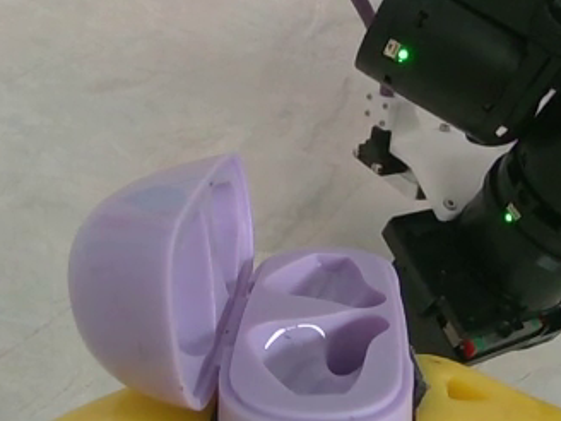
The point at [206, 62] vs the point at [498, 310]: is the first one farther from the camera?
yes
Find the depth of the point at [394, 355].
3 inches
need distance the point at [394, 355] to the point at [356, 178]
15 inches
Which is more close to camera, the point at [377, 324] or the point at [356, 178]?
the point at [377, 324]
